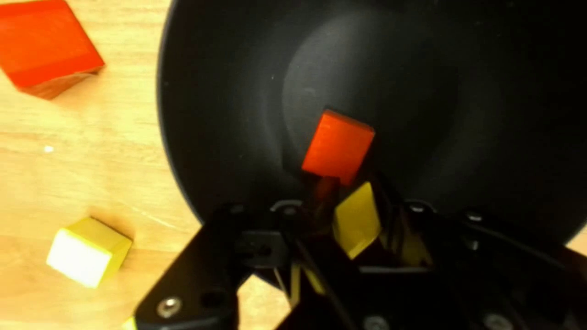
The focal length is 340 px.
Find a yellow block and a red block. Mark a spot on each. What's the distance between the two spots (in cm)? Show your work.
Yellow block: pixel (90, 248), depth ≈ 19.9 cm
Red block: pixel (343, 135), depth ≈ 17.1 cm
Difference in the image plane ≈ 15.8 cm
Depth difference = 19.9 - 17.1 = 2.8 cm
Distance = √(difference in the image plane² + depth difference²) = √(15.8² + 2.8²) = 16.0 cm
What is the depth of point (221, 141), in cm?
15.7
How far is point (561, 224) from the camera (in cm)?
13.1
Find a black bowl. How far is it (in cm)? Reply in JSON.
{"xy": [451, 72], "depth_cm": 17.1}
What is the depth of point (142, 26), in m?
0.184
